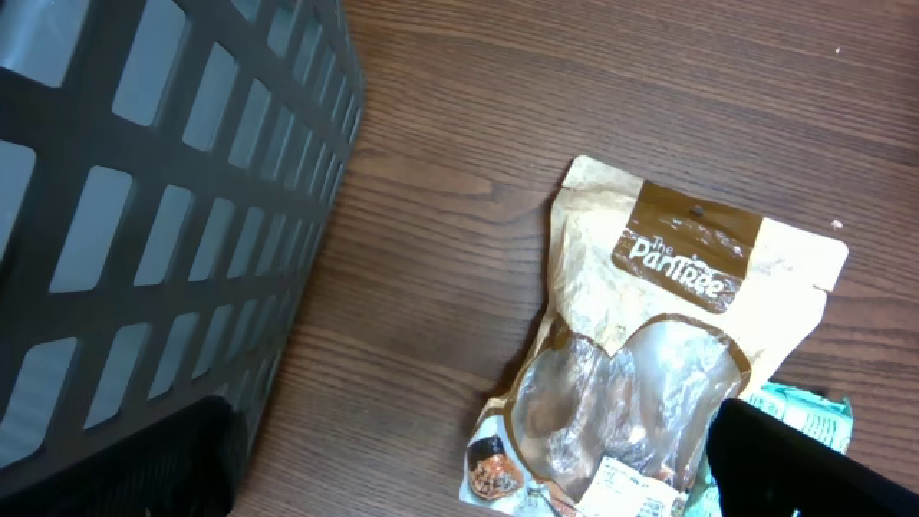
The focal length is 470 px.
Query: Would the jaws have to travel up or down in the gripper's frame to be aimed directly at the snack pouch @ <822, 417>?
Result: down
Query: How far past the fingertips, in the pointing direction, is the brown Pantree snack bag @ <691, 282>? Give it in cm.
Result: 15.9 centimeters
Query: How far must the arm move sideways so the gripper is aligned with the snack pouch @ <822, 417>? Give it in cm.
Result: 20.6 centimeters to the right
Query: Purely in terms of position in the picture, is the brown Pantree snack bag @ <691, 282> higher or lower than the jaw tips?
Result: higher
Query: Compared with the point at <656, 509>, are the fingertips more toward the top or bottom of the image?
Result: top
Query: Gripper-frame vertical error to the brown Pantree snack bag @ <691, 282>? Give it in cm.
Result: 5.4 centimeters down
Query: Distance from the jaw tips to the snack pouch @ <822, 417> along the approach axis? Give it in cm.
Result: 12.6 centimeters
